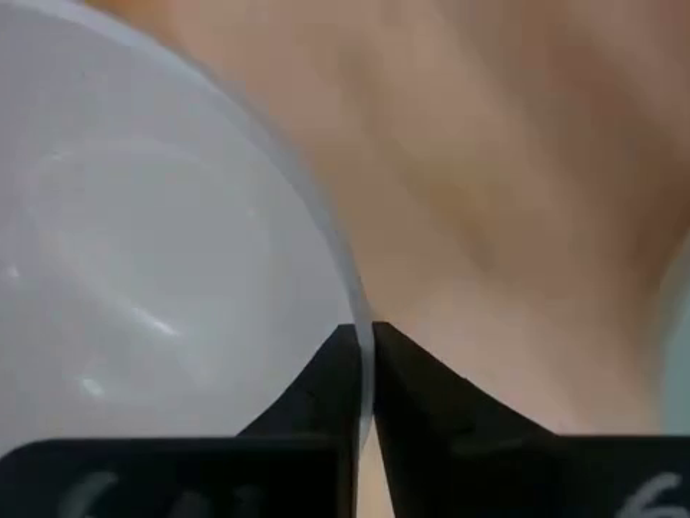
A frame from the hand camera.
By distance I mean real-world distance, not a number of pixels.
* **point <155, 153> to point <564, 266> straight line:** 0.15 m
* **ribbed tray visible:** NO
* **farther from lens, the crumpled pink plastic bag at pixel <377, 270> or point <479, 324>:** Not in frame
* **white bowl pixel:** <71, 259>
